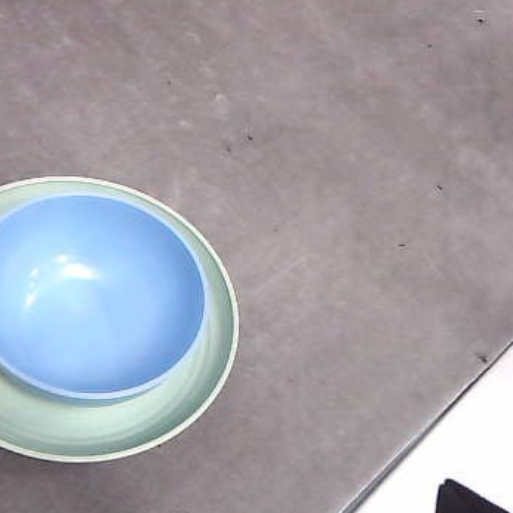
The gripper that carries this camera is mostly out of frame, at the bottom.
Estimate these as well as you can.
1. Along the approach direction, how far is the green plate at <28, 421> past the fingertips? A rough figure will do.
23 centimeters.
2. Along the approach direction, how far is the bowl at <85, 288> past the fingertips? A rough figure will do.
32 centimeters.
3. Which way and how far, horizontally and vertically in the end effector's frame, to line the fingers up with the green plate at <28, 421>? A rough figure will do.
9 centimeters left; 11 centimeters down.
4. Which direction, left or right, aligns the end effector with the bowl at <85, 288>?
Left.
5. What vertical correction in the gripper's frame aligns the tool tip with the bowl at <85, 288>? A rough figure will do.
5 centimeters down.
